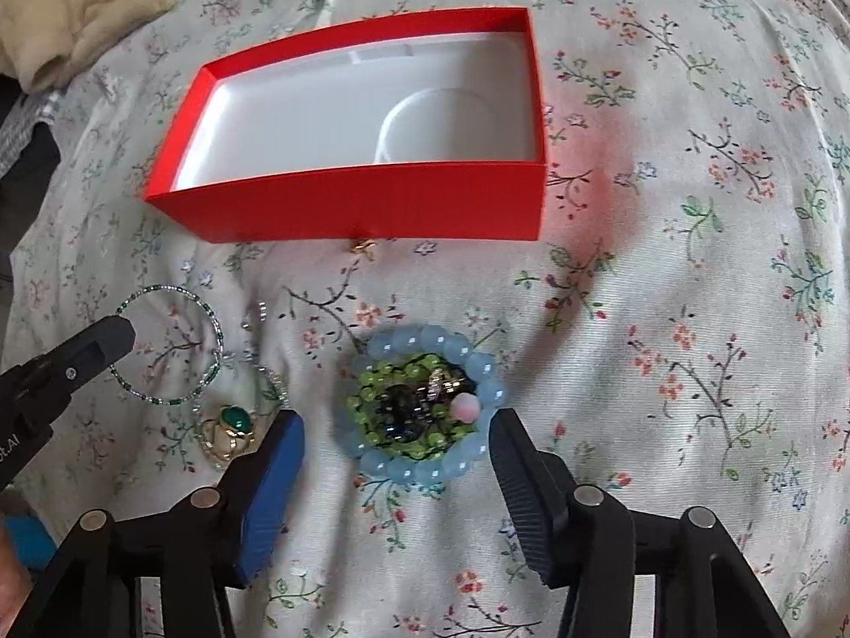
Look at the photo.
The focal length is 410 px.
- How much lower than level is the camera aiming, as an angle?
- 72 deg
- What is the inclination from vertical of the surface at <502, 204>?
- 2 deg
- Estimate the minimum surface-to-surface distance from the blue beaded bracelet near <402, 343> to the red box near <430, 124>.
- 3.8 centimeters
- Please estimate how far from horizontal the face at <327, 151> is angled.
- 3 deg
